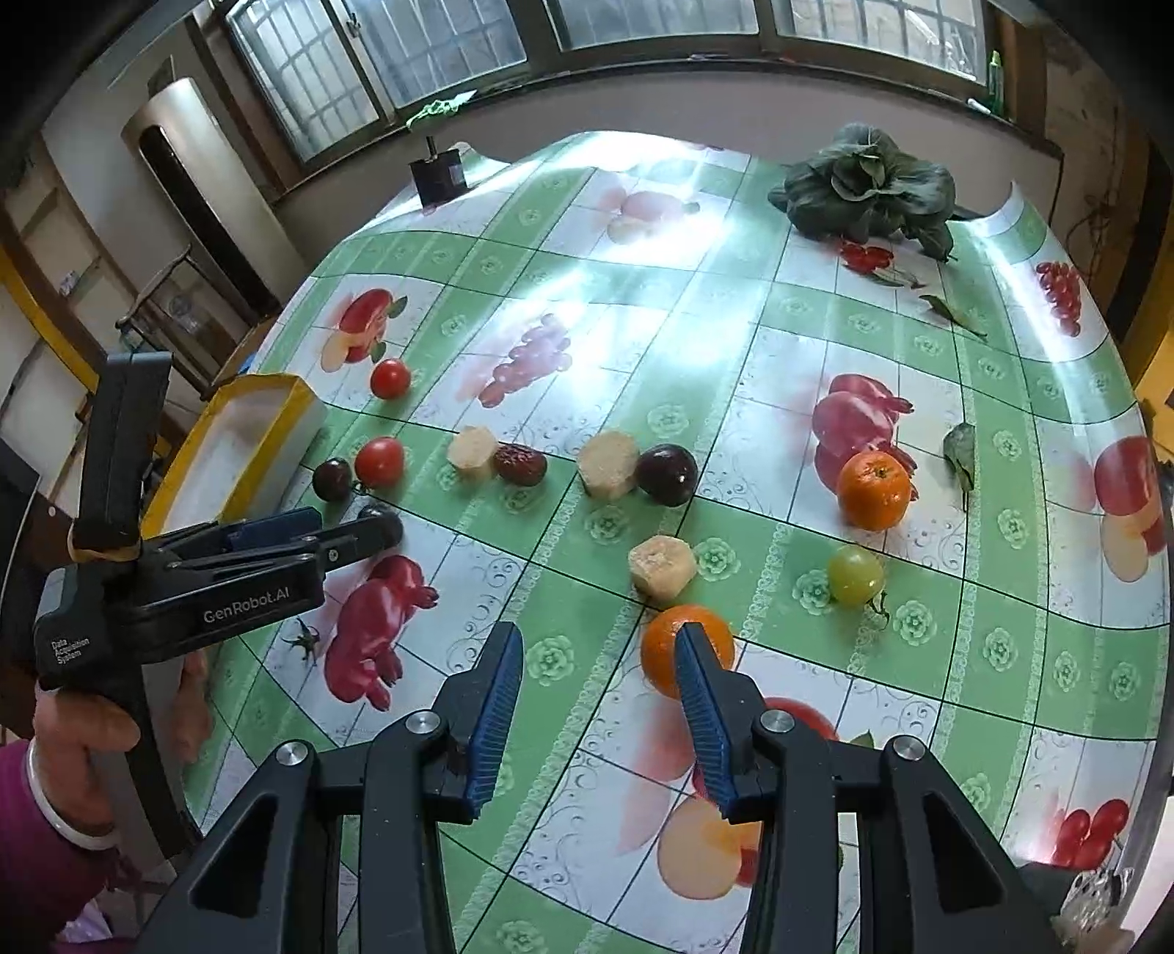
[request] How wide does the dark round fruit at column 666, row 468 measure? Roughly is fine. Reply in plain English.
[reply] The real-world width of the dark round fruit at column 666, row 468 is close to 0.03 metres.
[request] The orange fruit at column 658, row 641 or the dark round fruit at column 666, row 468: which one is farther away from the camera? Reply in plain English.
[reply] Comparing the orange fruit at column 658, row 641 with the dark round fruit at column 666, row 468, the object at greater depth is the dark round fruit.
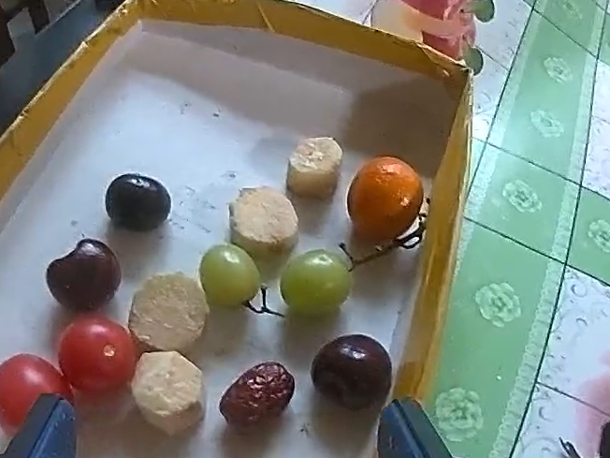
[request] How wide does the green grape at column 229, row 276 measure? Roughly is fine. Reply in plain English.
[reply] The real-world width of the green grape at column 229, row 276 is close to 0.02 metres.
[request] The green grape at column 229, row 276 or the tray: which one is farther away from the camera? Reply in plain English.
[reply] Comparing the green grape at column 229, row 276 with the tray, the object at greater depth is the tray.
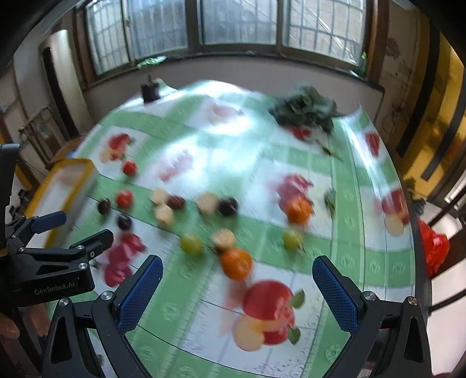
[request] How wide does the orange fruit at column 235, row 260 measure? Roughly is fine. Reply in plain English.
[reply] The real-world width of the orange fruit at column 235, row 260 is close to 0.03 metres.
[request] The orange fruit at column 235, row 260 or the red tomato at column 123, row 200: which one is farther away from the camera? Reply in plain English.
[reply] Comparing the orange fruit at column 235, row 260 with the red tomato at column 123, row 200, the object at greater depth is the red tomato.
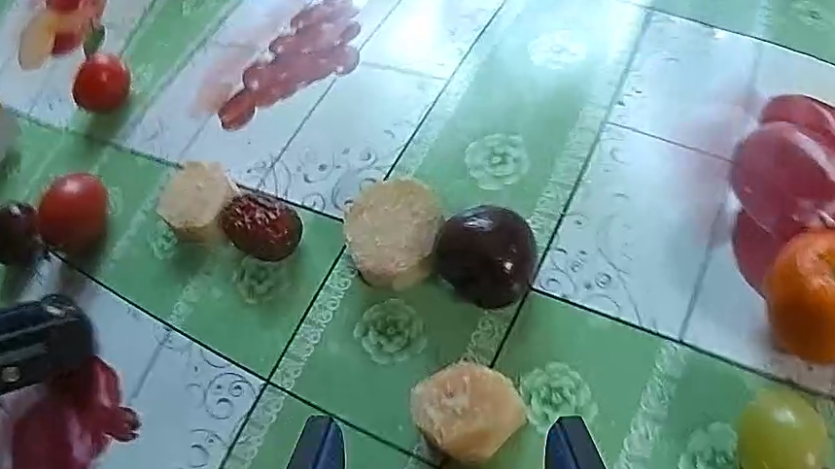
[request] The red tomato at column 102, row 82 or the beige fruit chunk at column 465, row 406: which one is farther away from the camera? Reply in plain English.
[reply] Comparing the red tomato at column 102, row 82 with the beige fruit chunk at column 465, row 406, the object at greater depth is the red tomato.
